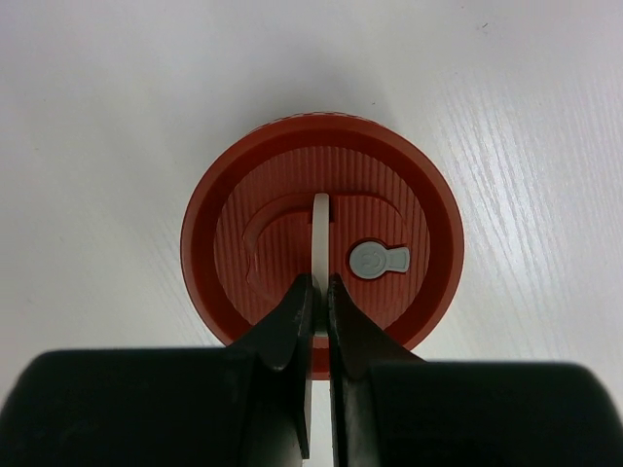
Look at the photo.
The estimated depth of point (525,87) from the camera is 19.5 cm.
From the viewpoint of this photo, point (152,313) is 22.7 cm away.
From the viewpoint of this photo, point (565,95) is 19.6 cm away.
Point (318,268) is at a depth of 13.5 cm.
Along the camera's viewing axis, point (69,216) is 21.0 cm out.
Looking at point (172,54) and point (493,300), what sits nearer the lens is point (172,54).
